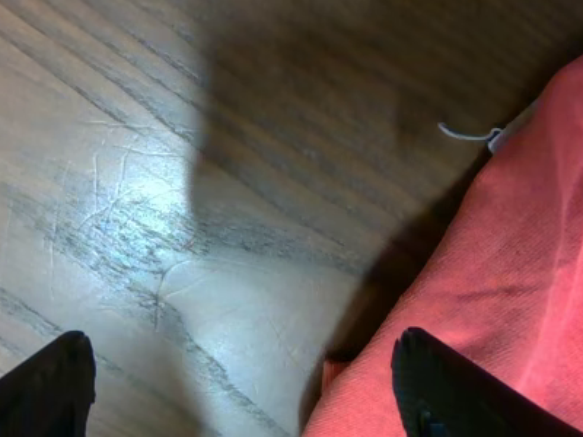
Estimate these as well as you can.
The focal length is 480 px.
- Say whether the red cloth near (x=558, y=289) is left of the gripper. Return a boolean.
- false
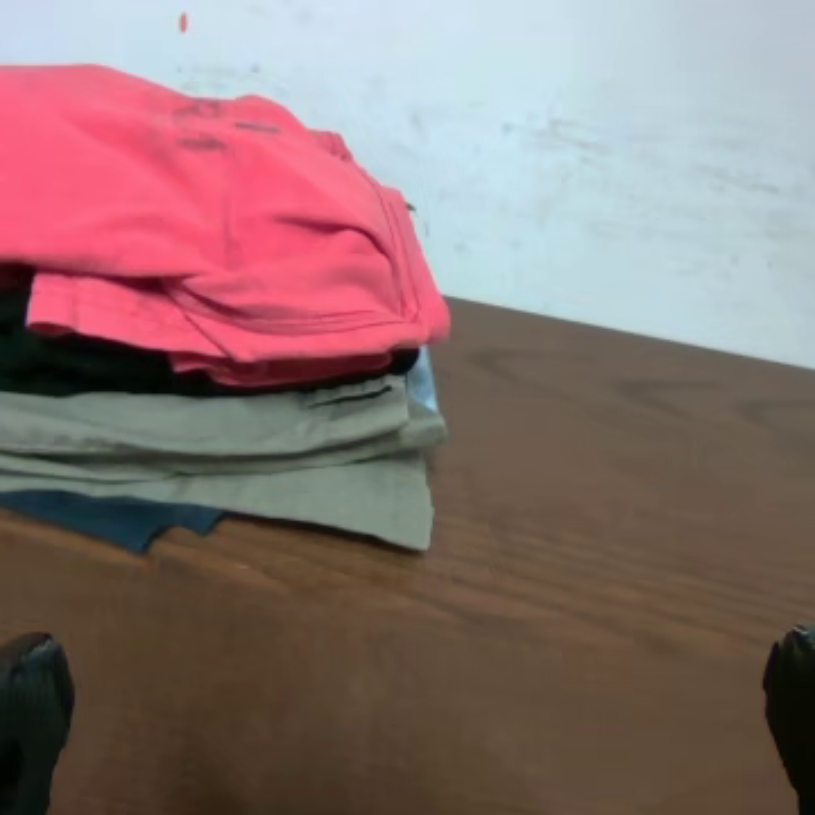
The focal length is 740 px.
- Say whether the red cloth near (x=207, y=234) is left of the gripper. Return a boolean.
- true
